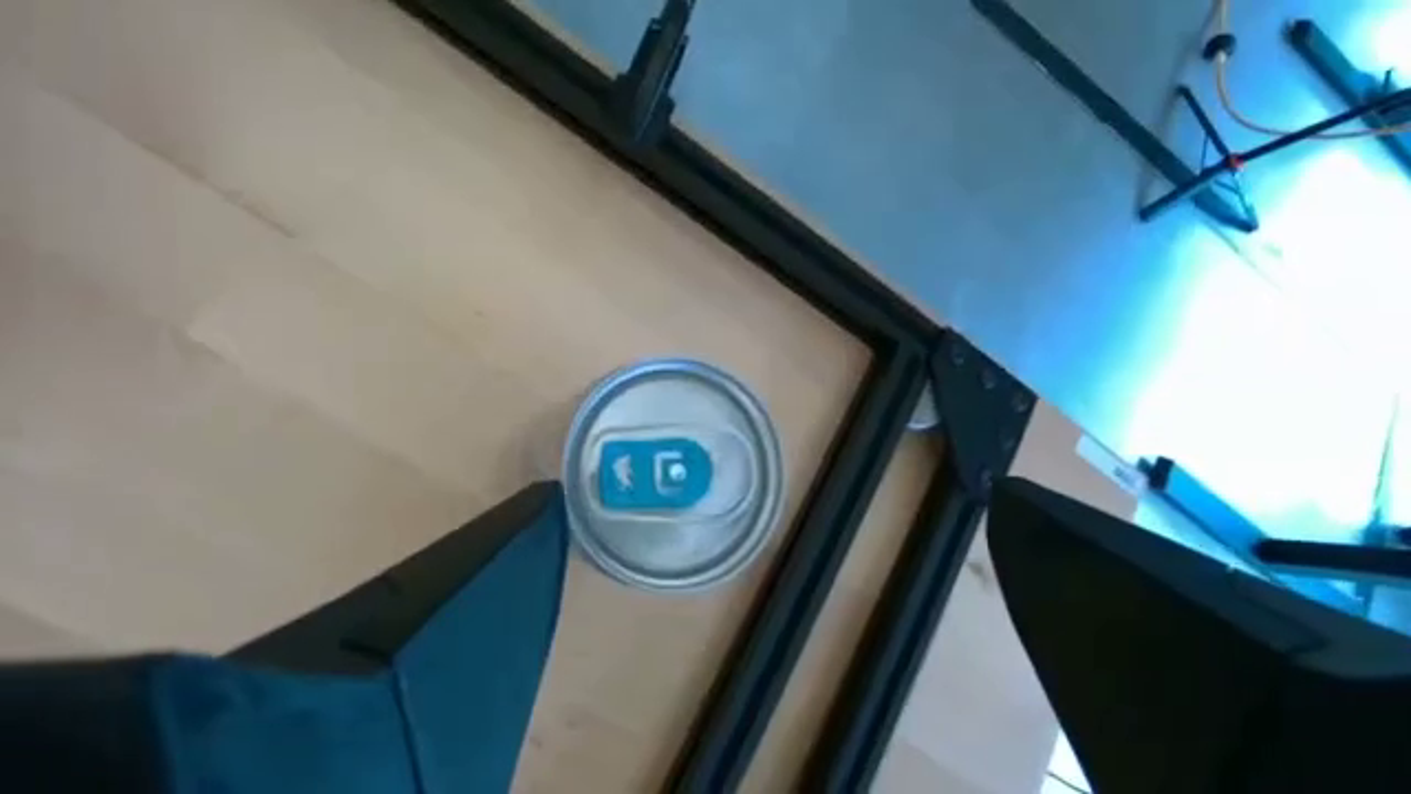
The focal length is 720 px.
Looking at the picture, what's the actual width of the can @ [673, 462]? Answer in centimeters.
5.1
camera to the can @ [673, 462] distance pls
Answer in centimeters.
16.1
